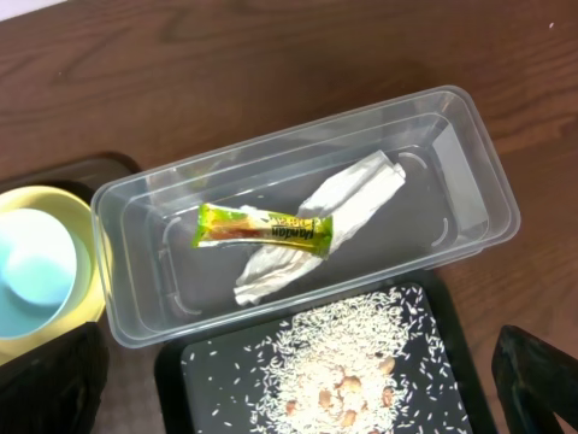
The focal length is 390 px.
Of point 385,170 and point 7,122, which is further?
point 7,122

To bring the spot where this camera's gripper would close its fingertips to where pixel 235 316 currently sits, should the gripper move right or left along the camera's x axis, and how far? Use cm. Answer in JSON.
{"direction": "left", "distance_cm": 4.2}

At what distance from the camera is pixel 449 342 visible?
1.184ft

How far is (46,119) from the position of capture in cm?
45.3

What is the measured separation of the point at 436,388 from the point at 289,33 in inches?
15.91

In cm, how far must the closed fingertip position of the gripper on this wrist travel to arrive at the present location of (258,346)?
29.8

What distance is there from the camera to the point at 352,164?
394 mm

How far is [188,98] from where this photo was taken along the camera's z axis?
17.43 inches

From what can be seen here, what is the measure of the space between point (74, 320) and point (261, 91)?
0.306 meters

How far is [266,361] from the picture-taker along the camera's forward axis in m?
0.374

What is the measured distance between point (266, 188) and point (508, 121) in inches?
10.38

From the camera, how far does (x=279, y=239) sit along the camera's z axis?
36.8cm

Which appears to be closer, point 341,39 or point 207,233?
point 207,233

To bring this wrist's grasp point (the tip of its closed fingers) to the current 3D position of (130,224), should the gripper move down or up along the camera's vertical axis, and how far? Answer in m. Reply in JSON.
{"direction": "up", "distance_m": 0.027}

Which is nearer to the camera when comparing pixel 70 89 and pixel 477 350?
pixel 477 350

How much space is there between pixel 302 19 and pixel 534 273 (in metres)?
0.367

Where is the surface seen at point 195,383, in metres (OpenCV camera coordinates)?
(-0.089, 0.160, 0.375)

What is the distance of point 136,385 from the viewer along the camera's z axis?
381mm

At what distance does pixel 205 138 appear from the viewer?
431 millimetres

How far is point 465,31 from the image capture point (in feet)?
1.408

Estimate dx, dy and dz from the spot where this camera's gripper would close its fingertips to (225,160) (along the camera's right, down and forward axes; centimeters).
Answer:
(-5.4, -8.1, 23.2)

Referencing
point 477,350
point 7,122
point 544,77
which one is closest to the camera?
point 477,350

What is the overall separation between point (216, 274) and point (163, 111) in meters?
0.196

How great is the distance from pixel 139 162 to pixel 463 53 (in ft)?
1.235

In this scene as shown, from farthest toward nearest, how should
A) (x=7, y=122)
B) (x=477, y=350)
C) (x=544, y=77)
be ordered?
(x=7, y=122) → (x=544, y=77) → (x=477, y=350)

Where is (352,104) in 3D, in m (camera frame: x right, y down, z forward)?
(0.069, -0.122, 0.423)

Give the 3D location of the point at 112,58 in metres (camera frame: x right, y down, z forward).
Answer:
(-0.209, -0.188, 0.463)
